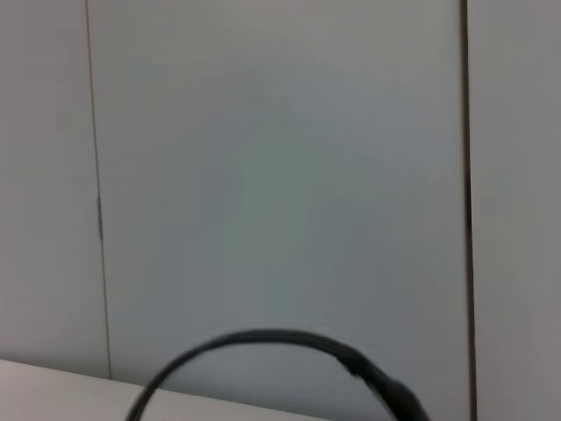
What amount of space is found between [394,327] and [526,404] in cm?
11.4

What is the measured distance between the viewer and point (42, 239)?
0.625 metres

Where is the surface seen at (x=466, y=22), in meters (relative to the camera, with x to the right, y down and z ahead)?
(0.137, -0.144, 0.409)

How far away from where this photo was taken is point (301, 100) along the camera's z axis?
1.547 feet

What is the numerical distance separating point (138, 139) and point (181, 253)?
0.127 metres

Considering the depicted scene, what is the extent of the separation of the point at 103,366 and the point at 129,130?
26.4 centimetres

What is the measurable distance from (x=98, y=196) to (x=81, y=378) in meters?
0.201

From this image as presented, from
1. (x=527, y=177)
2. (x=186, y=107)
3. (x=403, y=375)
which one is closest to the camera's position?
(x=527, y=177)

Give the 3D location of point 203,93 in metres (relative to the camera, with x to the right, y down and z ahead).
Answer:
(-0.080, -0.115, 0.515)

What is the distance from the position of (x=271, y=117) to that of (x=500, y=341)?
27.0cm

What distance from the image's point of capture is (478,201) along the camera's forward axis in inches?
16.43

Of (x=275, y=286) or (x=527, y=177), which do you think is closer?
(x=527, y=177)

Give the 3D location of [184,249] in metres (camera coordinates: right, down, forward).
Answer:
(-0.104, 0.038, 0.539)

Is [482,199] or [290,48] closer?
[482,199]

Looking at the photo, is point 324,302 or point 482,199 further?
point 324,302

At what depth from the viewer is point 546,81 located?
1.281 ft

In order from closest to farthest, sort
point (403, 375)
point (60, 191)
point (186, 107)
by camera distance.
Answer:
point (403, 375)
point (186, 107)
point (60, 191)

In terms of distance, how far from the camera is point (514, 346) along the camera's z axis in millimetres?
417

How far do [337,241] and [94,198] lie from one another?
285mm

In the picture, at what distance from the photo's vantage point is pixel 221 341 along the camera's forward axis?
0.529 m

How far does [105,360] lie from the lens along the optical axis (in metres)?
0.597

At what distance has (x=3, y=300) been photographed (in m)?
0.662

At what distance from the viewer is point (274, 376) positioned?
0.507 metres
